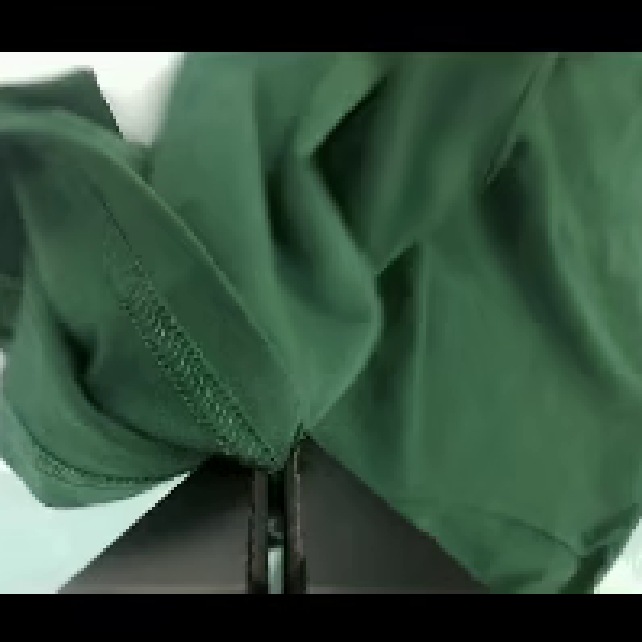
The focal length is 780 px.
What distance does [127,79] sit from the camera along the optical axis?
1.001 ft

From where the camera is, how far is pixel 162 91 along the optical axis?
0.313m

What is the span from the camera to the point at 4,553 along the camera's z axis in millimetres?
291

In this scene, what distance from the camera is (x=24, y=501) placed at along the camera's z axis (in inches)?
11.58

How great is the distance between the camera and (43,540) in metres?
0.299

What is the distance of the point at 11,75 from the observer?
0.928ft

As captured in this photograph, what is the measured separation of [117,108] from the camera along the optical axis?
0.303 meters

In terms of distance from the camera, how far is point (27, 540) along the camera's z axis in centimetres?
29.6
